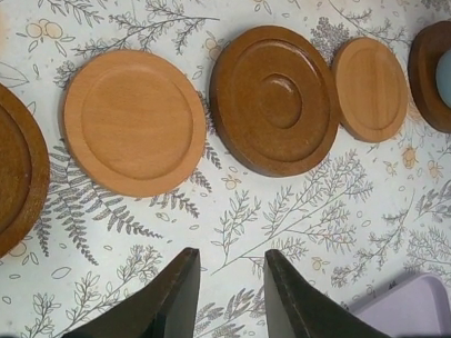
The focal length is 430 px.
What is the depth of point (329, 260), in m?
0.348
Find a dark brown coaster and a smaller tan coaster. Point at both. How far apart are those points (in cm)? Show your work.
Dark brown coaster: at (436, 39), depth ≈ 41.0 cm
Smaller tan coaster: at (372, 85), depth ≈ 36.9 cm
Offset in the image plane ≈ 9.2 cm
Depth offset = 41.0 - 36.9 = 4.1 cm
Distance = sqrt(offset in the image plane^2 + depth offset^2) = sqrt(9.2^2 + 4.1^2) = 10.1 cm
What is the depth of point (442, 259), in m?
0.424
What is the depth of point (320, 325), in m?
0.082
